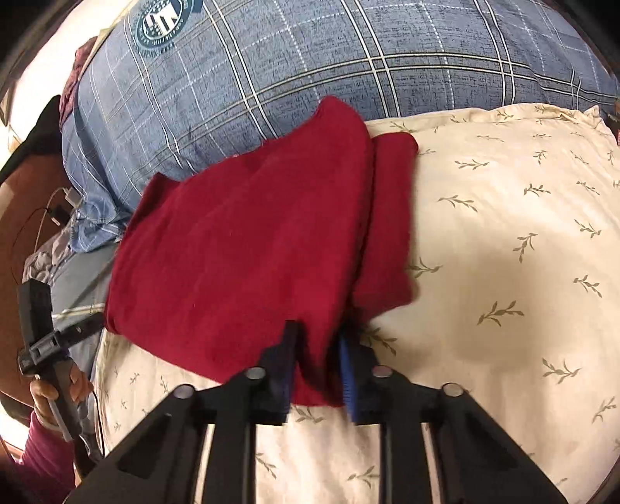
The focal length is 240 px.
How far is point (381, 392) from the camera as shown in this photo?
0.228ft

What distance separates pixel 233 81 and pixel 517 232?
33.0cm

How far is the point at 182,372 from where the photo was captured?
0.162m

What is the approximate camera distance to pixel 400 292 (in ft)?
0.387

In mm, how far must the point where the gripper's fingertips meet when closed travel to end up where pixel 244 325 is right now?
43

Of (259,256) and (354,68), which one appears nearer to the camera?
(259,256)

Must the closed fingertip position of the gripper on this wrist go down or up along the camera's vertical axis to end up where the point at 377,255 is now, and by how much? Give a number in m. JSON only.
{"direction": "up", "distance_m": 0.041}

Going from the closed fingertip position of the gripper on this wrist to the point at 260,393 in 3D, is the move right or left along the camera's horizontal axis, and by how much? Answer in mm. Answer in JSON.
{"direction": "left", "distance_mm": 19}

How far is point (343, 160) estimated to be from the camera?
0.519 ft

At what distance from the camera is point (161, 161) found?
0.309 metres

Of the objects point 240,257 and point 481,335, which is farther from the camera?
point 240,257

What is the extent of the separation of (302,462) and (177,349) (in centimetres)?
12.4

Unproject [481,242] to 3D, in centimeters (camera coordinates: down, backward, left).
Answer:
(-1.3, -11.3, -9.7)

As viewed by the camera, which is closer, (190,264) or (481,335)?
(481,335)

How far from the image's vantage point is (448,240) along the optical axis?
0.125m

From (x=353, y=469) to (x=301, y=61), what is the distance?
35.0cm

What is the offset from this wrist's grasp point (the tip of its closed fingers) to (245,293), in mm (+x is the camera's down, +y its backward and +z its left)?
(-19, -14, 44)

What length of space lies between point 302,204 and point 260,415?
126 mm

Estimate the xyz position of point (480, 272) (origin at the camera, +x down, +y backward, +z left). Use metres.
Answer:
(0.004, -0.106, -0.089)

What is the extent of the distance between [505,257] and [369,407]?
0.110 metres

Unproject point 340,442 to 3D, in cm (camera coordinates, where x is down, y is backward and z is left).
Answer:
(8.9, -9.5, -1.3)

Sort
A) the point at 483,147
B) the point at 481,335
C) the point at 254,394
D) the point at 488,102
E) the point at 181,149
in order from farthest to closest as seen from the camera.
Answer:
1. the point at 181,149
2. the point at 488,102
3. the point at 483,147
4. the point at 481,335
5. the point at 254,394

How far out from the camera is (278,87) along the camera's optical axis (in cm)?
22.1

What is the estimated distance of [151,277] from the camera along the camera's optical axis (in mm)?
203

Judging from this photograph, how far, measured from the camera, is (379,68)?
0.607 feet

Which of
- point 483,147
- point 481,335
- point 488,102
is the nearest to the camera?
point 481,335

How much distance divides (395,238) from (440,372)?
0.074m
